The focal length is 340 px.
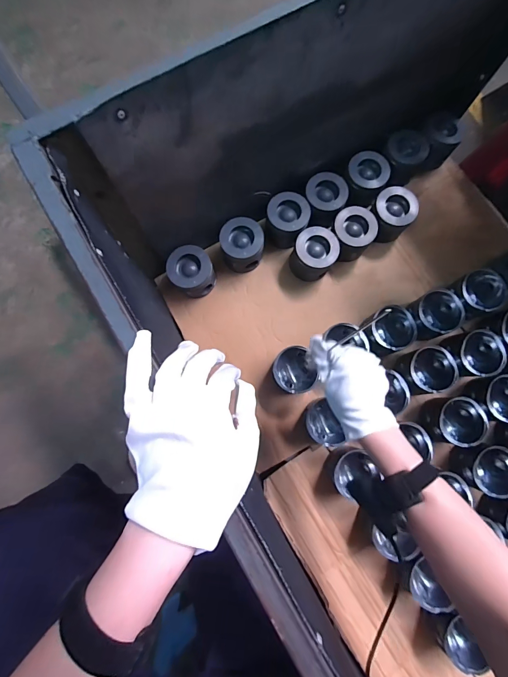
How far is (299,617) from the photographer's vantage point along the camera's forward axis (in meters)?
0.26

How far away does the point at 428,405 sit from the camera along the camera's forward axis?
2.167 ft

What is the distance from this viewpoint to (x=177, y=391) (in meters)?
0.28

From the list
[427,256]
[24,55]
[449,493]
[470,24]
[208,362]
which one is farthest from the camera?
[24,55]

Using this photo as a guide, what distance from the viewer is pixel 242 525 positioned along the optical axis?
0.891ft

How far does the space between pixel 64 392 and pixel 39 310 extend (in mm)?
265

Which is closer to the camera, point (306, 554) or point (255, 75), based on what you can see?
point (255, 75)

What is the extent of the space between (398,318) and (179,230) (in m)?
0.44

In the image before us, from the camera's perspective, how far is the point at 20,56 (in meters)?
1.05

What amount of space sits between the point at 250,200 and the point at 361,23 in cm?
28.8

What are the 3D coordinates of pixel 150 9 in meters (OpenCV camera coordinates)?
(-0.355, -1.126, 1.154)

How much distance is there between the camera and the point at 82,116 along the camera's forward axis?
33.3cm

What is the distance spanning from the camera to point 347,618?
57.8 centimetres

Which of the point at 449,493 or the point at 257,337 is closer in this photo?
the point at 449,493

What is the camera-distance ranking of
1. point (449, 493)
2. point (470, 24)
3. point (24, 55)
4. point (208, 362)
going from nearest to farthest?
1. point (208, 362)
2. point (449, 493)
3. point (470, 24)
4. point (24, 55)

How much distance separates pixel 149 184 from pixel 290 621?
1.683 feet

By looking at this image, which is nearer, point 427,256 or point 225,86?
point 225,86

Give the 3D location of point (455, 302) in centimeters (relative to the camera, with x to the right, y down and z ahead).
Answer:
(38.2, -6.8, 63.9)

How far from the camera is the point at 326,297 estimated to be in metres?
0.70

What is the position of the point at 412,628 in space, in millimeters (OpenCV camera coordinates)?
(276, 505, 587)

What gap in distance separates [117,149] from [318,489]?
2.042 ft

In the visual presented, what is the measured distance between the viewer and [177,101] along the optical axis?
377 mm

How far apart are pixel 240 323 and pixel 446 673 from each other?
2.322 feet
